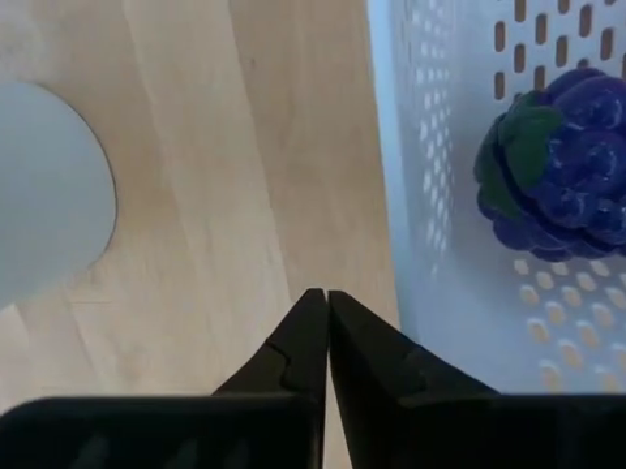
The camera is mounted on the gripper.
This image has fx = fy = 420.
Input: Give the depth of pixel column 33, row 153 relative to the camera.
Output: about 0.157 m
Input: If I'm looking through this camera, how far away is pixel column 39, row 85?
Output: about 0.185 m
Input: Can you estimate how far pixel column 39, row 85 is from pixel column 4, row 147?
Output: about 0.054 m
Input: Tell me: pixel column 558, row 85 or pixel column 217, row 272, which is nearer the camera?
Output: pixel column 558, row 85
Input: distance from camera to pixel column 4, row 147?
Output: about 0.148 m
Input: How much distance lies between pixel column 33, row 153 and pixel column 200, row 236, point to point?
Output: about 0.073 m
